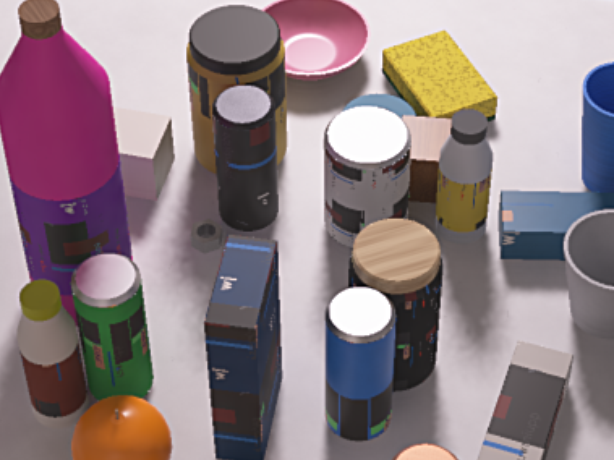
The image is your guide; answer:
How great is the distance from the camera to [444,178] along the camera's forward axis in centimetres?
142.0

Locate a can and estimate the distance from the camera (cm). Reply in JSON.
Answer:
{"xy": [358, 363], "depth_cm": 125.0}

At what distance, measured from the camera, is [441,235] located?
1.47 m

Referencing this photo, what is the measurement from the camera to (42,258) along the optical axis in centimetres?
135.4

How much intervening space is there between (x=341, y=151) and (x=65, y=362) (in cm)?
29.0

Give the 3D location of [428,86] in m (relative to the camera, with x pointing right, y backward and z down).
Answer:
(0.114, -1.560, -0.134)

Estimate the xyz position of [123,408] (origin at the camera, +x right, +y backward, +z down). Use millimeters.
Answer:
(-138, -1269, 135)

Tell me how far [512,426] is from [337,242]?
0.26 m

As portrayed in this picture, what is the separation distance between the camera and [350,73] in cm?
161.6

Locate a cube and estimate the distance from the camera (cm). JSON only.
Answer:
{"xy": [144, 151], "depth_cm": 147.2}

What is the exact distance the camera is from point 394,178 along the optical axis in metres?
1.40

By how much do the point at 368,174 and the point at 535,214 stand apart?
0.16 metres

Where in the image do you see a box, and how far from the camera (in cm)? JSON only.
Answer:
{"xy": [245, 349], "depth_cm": 120.9}

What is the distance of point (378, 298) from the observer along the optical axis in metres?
1.25

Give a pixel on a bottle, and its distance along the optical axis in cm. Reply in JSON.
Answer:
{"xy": [464, 178], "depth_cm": 140.7}

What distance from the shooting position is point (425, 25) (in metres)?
1.66

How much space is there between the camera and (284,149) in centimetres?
152.8
